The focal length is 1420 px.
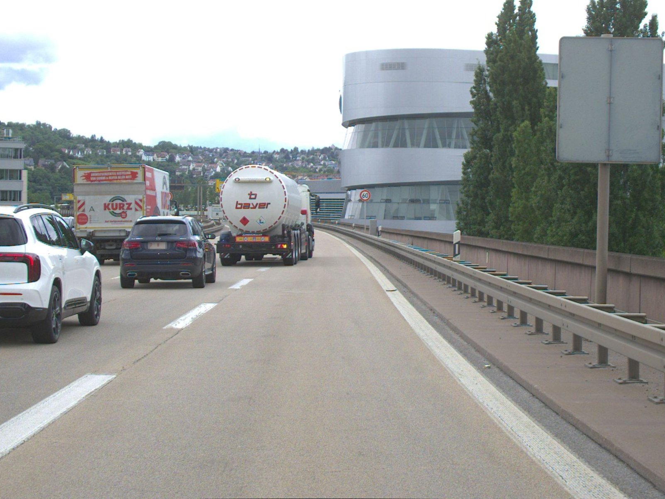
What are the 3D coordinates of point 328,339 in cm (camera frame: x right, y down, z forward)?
(-5, 115, 1825)

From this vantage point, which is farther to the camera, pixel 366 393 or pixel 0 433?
pixel 366 393

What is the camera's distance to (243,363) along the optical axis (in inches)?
597

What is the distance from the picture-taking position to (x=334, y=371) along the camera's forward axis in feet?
47.6

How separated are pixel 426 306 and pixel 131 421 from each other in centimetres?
1443

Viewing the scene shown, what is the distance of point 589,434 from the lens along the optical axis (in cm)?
1049

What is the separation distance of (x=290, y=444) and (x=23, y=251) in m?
6.95

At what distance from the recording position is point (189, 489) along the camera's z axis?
8125mm

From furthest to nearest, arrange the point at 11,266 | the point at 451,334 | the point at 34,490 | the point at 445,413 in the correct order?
the point at 451,334 → the point at 11,266 → the point at 445,413 → the point at 34,490

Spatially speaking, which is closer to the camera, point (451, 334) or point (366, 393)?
point (366, 393)

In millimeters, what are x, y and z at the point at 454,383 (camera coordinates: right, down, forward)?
(1166, 1270, 13611)

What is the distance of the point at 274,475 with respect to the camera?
8.54 meters

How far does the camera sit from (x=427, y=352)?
16603 mm

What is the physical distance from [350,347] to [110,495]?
377 inches

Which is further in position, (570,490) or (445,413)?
(445,413)

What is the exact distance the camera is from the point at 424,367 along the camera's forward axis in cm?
1503

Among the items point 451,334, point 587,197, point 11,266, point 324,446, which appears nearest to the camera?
point 324,446

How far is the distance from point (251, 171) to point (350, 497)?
3913 cm

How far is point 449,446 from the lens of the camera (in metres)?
9.81

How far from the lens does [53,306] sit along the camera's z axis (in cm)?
1658

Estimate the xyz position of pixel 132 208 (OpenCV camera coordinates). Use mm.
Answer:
(-6911, -1394, 49031)

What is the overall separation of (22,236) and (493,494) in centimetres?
924

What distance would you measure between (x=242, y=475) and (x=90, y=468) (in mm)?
942
